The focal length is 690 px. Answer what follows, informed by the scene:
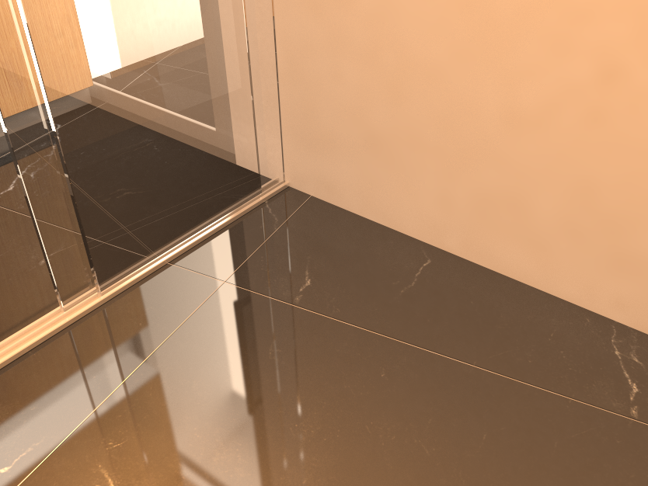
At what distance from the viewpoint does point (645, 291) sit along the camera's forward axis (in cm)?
195

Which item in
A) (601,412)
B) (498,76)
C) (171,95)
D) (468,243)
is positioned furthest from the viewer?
(468,243)

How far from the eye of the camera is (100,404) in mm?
1855

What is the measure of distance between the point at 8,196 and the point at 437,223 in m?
1.66

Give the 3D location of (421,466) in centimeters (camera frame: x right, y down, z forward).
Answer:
(24, 54, 167)

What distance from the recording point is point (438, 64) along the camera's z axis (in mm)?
2025

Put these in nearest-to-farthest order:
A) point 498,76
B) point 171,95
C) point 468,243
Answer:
point 498,76 < point 171,95 < point 468,243

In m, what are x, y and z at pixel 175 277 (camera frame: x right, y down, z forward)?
(-0.48, 0.11, 2.28)

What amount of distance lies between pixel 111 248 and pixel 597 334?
1491 mm

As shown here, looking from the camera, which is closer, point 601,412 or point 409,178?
point 601,412

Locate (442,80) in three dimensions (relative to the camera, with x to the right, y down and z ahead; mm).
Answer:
(355, -487, 2042)

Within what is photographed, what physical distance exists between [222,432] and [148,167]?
0.86 metres

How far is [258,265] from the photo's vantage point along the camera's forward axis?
233cm

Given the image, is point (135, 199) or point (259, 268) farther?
point (259, 268)

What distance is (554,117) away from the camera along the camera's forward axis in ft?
6.13

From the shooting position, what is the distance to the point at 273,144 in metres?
2.58

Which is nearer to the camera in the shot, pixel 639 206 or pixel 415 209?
pixel 639 206

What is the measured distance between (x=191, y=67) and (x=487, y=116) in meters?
0.91

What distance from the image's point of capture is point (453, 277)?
2.25m

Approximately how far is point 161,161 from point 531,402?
51.5 inches

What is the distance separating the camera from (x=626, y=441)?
5.60 ft

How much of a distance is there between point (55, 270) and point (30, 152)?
378mm

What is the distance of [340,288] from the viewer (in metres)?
2.22
